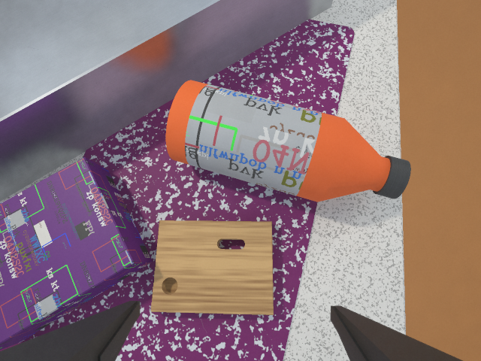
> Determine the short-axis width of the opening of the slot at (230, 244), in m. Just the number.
0.008
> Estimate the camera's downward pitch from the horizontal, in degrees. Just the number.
74
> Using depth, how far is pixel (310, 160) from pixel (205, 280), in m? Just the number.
0.119
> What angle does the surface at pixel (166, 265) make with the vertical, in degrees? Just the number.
90
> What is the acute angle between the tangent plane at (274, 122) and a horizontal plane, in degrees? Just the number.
5
